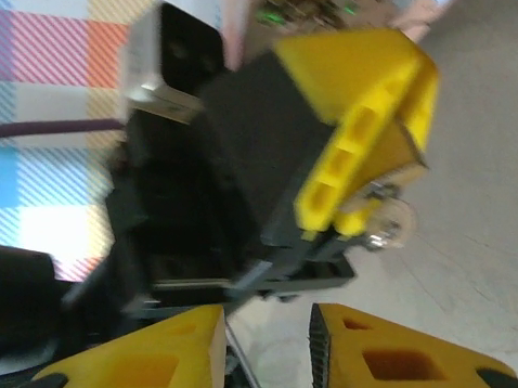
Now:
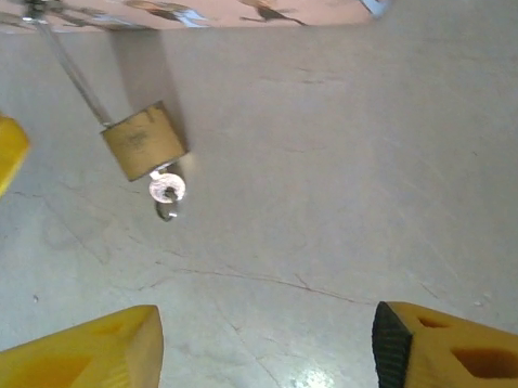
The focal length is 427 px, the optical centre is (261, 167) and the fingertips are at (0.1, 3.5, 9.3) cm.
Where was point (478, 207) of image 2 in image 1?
out of view
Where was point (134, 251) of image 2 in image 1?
[483, 309]
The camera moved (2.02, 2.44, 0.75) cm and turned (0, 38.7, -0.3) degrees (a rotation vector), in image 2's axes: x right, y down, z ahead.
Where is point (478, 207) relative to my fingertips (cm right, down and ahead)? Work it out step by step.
In image 1: out of view, so can't triangulate
Depth ~ 13.7 cm
Right of the camera = (x - centre x) * depth / focal length = (478 - 261) * 13.7 / 427 = 7.0 cm
Down from the camera = (y - centre y) * depth / focal length = (207 - 167) * 13.7 / 427 = 1.3 cm
Offset = (right, down, depth) - fingertips = (7.0, 1.3, 13.7) - (0.1, 3.5, 9.3) = (6.9, -2.2, 4.4) cm
Between the fingers? no
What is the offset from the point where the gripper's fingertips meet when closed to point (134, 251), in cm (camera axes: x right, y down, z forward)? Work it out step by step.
In image 1: (483, 309)
Lens distortion: small
With the camera's turn undone = (483, 309) rotated by (0, -38.7, 0.3) degrees = (176, 296)
Parallax in y = 296 - 251 = 45 px
Pixels from centre = 296 - 167 = 129 px
Depth = (focal length * move down - pixels from centre * move ahead) / parallax = (427 * 2.44 - 129 * 0.75) / 45 = (1041.88 - 96.75) / 45 = 945.13 / 45 = 21.0 cm
Right of the camera = (x - centre x) * depth / focal length = (134 - 261) * 21.0 / 427 = -6.2 cm
Down from the camera = (y - centre y) * depth / focal length = (251 - 167) * 21.0 / 427 = 4.1 cm
Offset = (right, down, depth) - fingertips = (-6.2, 4.1, 21.0) - (0.1, 3.5, 9.3) = (-6.3, 0.6, 11.7) cm
Between the fingers? no
